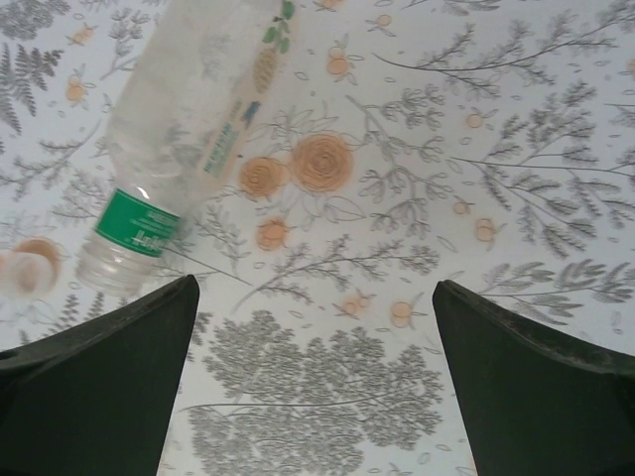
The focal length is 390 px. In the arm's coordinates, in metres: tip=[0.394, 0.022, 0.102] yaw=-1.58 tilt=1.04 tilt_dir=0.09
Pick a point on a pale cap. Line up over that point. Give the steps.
Pale cap: pixel (25, 273)
Where the gripper would land: (342, 292)
Offset right in the picture ≈ -0.225 m
Offset up in the picture ≈ 0.012 m
Picture right, in the arm's axes = (cos(yaw), sin(yaw)) = (cos(-1.58), sin(-1.58)) = (-0.009, -1.000)
Picture up, in the arm's axes = (-sin(yaw), cos(yaw)) = (1.000, -0.009)
Move = offset right × picture right + offset up × picture up = -0.225 × (-0.009, -1.000) + 0.012 × (1.000, -0.009) = (0.014, 0.225) m
Goal = tip + move = (0.394, 0.022) + (0.014, 0.225) = (0.408, 0.247) m
Distance to move = √(0.014² + 0.225²) = 0.225 m
Lined up already (within 0.02 m)? 0.225 ≥ 0.02, so no
